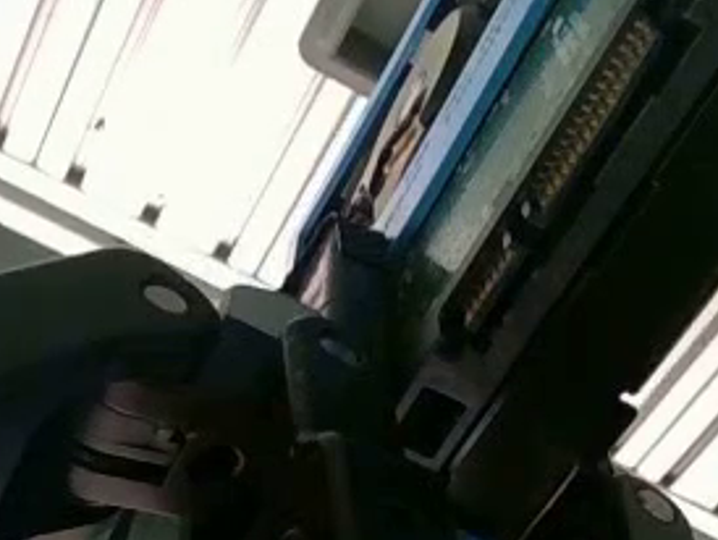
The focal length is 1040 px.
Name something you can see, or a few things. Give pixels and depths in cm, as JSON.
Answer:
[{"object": "disk", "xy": [640, 64], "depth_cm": 11.3}]

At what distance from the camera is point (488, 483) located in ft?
0.422

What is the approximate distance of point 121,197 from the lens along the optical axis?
0.521 meters

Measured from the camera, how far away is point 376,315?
0.140 metres

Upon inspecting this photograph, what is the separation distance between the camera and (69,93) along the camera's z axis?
502mm

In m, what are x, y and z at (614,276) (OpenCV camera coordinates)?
(0.029, 0.001, 0.118)

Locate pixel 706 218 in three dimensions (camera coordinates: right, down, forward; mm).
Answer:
(38, -5, 115)

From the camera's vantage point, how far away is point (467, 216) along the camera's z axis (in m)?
0.140

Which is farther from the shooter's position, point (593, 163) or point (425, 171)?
point (425, 171)

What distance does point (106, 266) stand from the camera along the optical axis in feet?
0.366

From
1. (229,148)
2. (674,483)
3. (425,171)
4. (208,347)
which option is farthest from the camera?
(674,483)

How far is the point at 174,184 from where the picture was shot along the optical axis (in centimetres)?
51.9

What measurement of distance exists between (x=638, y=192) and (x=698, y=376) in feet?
1.536

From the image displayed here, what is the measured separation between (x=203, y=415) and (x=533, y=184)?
47 millimetres

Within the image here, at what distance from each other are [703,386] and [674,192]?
472 mm

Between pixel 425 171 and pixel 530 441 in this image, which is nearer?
pixel 530 441

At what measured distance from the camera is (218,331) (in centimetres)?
11.4

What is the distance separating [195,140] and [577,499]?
0.405 metres
